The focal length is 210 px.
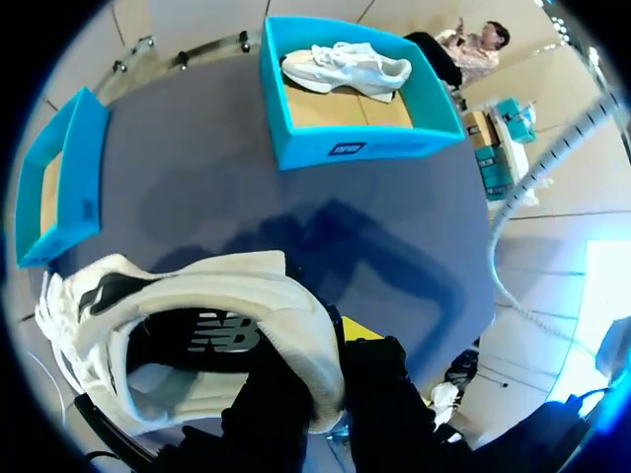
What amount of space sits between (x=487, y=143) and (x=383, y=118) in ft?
4.12

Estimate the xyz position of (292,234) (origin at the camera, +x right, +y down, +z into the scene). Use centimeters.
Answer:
(-4.0, -0.4, 36.3)

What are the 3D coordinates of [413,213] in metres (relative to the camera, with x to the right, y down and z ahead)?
(0.222, -0.053, 0.436)

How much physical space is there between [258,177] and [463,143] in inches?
25.68

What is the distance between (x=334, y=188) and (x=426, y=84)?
0.36 metres

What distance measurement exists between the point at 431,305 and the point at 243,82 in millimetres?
688

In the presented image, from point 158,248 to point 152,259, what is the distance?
0.080 feet

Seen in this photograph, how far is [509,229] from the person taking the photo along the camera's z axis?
4.173 ft

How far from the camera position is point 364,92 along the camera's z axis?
39.4 centimetres

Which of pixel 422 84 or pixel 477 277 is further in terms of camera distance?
pixel 477 277

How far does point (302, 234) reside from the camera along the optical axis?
368mm

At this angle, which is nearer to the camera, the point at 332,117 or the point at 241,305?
the point at 241,305

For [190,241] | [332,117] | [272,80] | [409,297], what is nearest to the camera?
[272,80]

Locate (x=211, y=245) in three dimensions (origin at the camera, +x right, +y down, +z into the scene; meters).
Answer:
(-0.178, 0.014, 0.325)

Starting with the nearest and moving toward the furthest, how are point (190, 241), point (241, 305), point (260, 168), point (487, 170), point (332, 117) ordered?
point (241, 305)
point (190, 241)
point (260, 168)
point (332, 117)
point (487, 170)

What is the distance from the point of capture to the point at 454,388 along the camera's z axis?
132.5 cm

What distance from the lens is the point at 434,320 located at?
0.45m

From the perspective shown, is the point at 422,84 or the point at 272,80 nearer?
the point at 272,80

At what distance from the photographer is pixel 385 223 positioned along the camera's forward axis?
414 mm

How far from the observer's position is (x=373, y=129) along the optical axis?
0.26m

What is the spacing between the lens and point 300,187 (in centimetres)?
36.8

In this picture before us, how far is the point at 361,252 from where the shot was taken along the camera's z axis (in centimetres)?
39.8

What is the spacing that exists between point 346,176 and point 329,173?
3.5cm
